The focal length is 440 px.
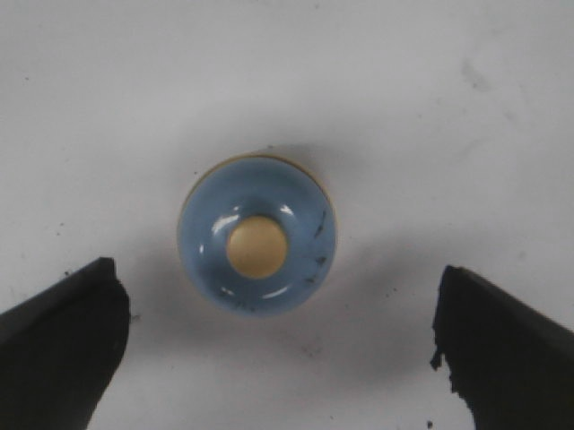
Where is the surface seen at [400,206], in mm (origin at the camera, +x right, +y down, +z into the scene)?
(49, 5, 191)

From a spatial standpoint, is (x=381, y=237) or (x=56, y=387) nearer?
(x=56, y=387)

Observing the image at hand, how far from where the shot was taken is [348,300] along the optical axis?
189 millimetres

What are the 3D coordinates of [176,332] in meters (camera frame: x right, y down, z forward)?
(-0.046, 0.057, 0.184)

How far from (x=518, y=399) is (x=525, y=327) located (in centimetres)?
1.3

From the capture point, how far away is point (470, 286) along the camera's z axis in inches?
3.65

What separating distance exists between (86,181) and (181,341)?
3.03 inches

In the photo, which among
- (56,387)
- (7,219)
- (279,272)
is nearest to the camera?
(56,387)

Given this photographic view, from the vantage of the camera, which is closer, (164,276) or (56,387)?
(56,387)

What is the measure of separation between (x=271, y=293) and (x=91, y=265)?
0.075m

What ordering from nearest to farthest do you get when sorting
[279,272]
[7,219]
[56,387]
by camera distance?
[56,387] → [279,272] → [7,219]

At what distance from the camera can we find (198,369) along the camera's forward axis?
0.184 meters

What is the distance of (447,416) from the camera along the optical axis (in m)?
0.191

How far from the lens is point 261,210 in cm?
15.1

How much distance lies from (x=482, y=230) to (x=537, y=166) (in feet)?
0.123

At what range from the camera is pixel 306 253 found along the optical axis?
6.21 inches

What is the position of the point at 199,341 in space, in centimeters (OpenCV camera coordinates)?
(-3.7, 6.1, 18.4)

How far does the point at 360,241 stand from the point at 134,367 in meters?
0.108

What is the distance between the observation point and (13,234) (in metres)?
0.179

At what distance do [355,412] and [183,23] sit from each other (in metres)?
0.180

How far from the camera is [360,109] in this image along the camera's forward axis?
0.622 ft

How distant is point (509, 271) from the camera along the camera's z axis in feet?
0.634
